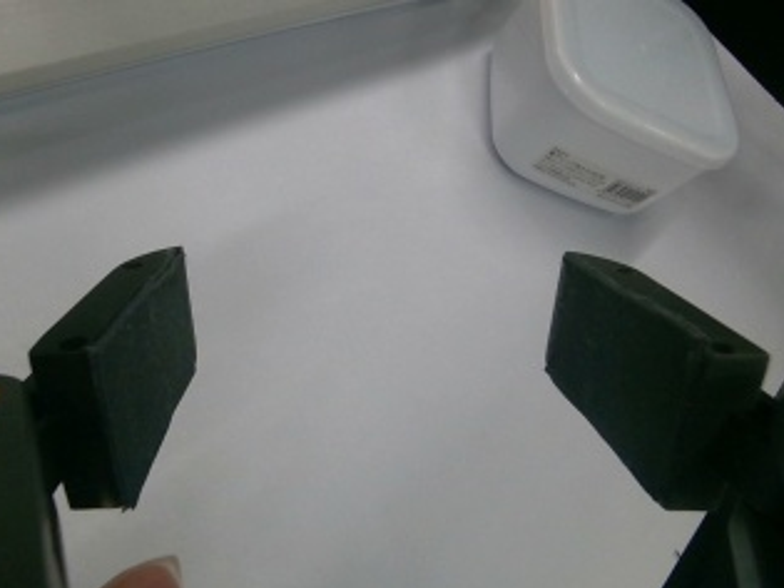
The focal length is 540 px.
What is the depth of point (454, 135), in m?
0.297
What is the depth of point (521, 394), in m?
0.241
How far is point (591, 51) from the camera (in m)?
0.254
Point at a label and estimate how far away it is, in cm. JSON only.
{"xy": [566, 168], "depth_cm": 27.8}
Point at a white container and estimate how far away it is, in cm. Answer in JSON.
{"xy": [613, 118], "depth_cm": 24.4}
